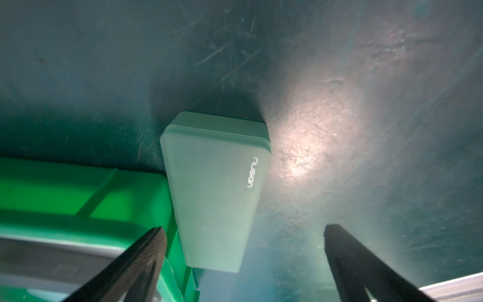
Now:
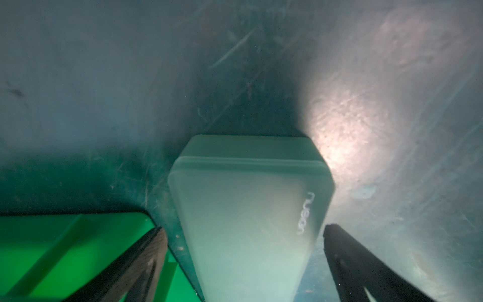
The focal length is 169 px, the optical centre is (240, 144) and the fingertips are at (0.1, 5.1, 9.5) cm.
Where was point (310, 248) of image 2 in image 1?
[256, 199]
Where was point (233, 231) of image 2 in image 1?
[203, 183]
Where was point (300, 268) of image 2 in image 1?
[251, 215]
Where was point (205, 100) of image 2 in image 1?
[191, 86]
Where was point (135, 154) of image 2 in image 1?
[134, 120]
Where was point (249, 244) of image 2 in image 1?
[215, 194]
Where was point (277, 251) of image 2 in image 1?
[234, 201]
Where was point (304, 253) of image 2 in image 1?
[253, 203]
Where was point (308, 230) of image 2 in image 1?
[255, 185]
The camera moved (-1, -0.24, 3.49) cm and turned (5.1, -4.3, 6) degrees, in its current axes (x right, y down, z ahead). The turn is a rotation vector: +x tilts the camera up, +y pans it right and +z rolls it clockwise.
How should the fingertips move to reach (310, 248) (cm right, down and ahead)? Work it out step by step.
Match in image 1: (256, 199)
Lens distortion: small
With the camera's turn undone = (256, 199) rotated by (-5.1, 4.3, -6) degrees = (276, 214)
Parallax in x = 276 - 310 = -34 px
Pixels from centre = 276 - 240 = 36 px
Depth = (focal length · move right - pixels from centre · move ahead) / parallax = (169 · (-1) - 36 · 3.49) / (-34) = (-169 - 125.64) / (-34) = -294.64 / (-34) = 8.7 cm
Right of the camera ≈ 3.6 cm
Down from the camera ≈ 5.0 cm
Offset = (right, down, depth) - fingertips = (3.6, 5.0, 8.7) - (0.1, 5.1, 9.5) = (3.5, -0.1, -0.8) cm
Between the fingers? maybe
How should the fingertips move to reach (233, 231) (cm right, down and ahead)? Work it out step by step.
Match in image 1: (203, 183)
Lens distortion: small
With the camera's turn undone = (203, 183) rotated by (-5.1, 4.3, -6) degrees = (220, 202)
Parallax in y = 202 - 231 = -29 px
Pixels from centre = 202 - 144 = 58 px
Depth = (focal length · move down - pixels from centre · move ahead) / parallax = (169 · (-0.24) - 58 · 3.49) / (-29) = (-40.56 - 202.42) / (-29) = -242.98 / (-29) = 8.4 cm
Right of the camera ≈ -0.4 cm
Down from the camera ≈ 4.0 cm
Offset = (right, down, depth) - fingertips = (-0.4, 4.0, 8.4) - (0.1, 5.1, 9.5) = (-0.5, -1.1, -1.1) cm
Between the fingers? maybe
